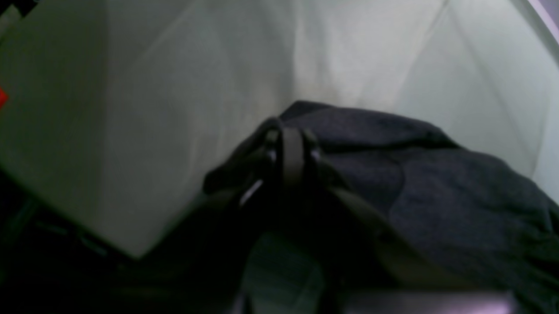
**Ranking the surface at (518,124) and the surface at (116,239) by distance from the camera, which comes out farther?**
The surface at (518,124).

**Need depth of the surface at (374,123) from the camera.**
246 mm.

**Does the gap between the lens and the surface at (282,32) exceed 200 mm? Write 1 for yes and 0 for no.**
1

**what is distance of the surface at (558,11) to the camera**
423 mm.

**The surface at (56,97) is how far from the camera?**
204 mm.

**I want to know how far the surface at (8,166) is from the camera.**
187 mm.

